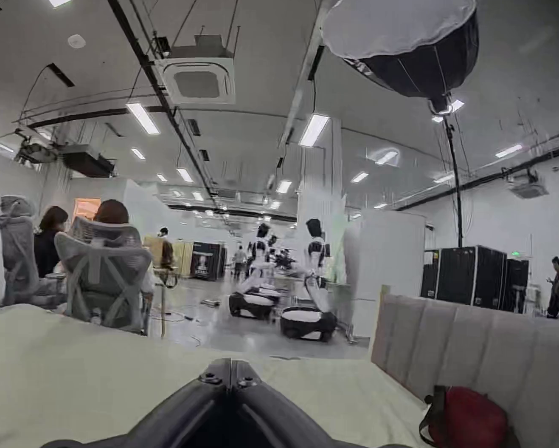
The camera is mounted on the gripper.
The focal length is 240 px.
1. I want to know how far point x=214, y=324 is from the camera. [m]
around 2.93 metres
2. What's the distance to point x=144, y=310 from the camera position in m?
around 1.23 metres
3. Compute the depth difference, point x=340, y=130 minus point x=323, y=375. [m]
around 5.76 metres
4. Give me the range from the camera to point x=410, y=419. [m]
around 0.50 metres
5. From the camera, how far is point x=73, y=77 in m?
around 3.81 metres
